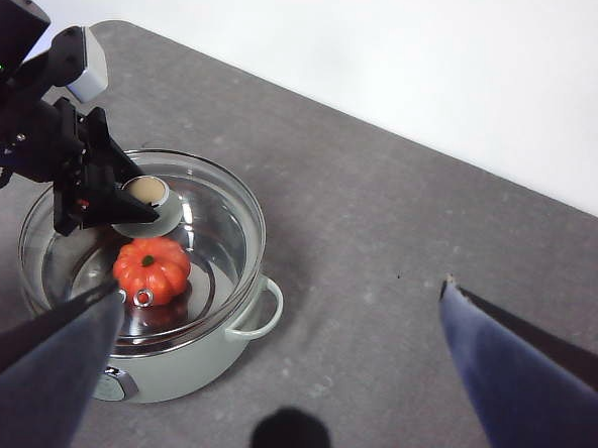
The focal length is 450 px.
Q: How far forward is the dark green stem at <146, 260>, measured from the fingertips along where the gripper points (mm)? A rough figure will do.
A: 307 mm
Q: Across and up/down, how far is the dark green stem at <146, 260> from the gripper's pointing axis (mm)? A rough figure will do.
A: Left 141 mm, down 155 mm
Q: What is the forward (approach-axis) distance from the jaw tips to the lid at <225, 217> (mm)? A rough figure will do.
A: 379 mm
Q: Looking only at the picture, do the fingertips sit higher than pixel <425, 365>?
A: Yes
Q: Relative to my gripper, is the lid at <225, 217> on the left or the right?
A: Left
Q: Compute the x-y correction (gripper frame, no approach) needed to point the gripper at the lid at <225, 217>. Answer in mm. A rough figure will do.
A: Left 66 mm, down 136 mm
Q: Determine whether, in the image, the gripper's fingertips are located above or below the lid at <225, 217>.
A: Below
